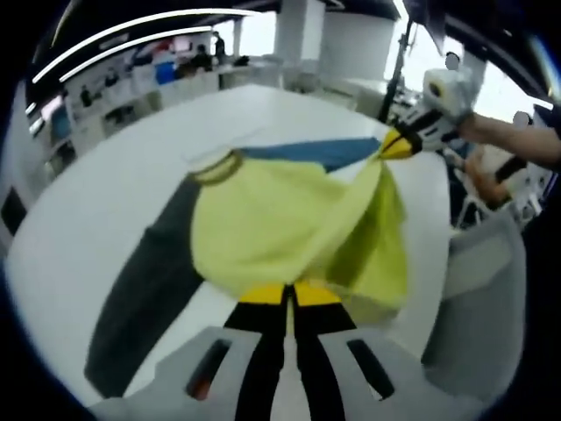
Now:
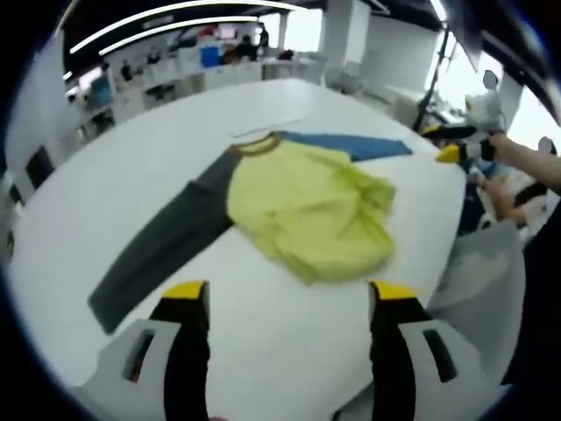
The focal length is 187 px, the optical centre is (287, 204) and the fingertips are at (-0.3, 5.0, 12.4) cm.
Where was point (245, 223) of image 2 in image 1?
[217, 277]
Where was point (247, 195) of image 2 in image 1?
[213, 237]
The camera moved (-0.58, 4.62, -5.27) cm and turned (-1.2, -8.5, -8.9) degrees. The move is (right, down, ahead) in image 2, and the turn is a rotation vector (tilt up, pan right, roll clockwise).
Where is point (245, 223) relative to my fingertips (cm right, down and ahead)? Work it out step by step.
Match in image 1: (217, 277)
Lens distortion: too large to triangulate
Depth by eye: about 28.2 cm
Right of the camera = (x - centre x) * depth / focal length = (245 - 287) * 28.2 / 187 = -6.3 cm
Down from the camera = (y - centre y) * depth / focal length = (223 - 204) * 28.2 / 187 = 2.9 cm
From the fingertips = (right, down, depth) - fingertips = (-6.3, 2.9, 28.2) - (-0.3, 5.0, 12.4) = (-6.0, -2.1, 15.8) cm
Between the fingers? no
